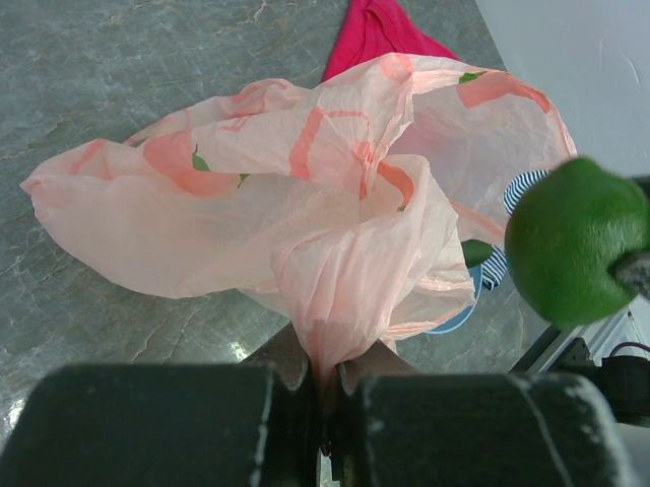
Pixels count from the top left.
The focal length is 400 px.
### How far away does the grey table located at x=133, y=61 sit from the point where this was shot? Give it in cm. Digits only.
39.2

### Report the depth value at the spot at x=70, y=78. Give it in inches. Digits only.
14.2

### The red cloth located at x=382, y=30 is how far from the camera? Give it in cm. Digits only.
56.6

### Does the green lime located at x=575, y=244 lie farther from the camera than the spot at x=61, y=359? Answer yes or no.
no

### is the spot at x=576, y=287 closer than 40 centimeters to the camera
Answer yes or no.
yes

